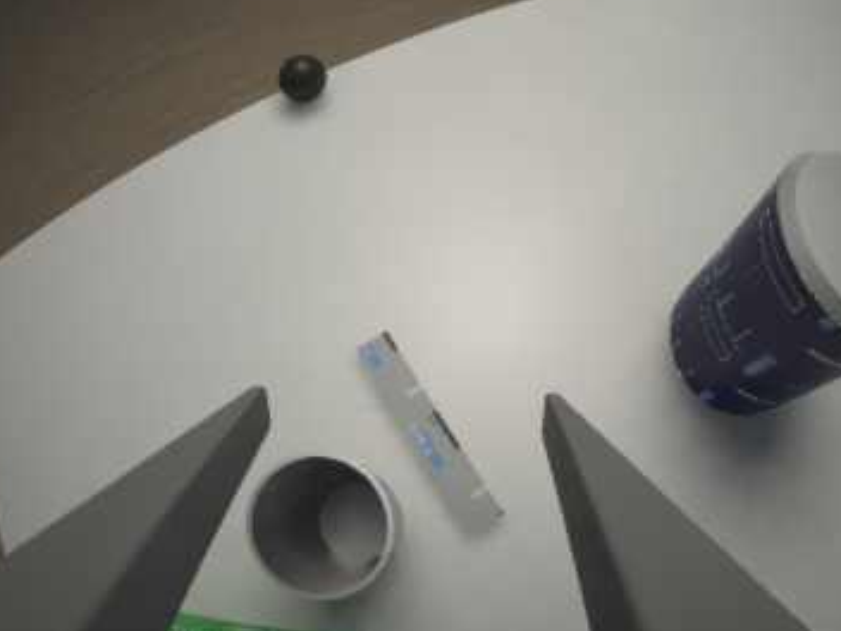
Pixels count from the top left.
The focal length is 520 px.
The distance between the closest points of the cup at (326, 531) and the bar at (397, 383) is 2 cm.
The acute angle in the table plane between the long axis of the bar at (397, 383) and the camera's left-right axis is 59 degrees.
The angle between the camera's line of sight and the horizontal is 68 degrees.
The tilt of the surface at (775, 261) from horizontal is 90 degrees.
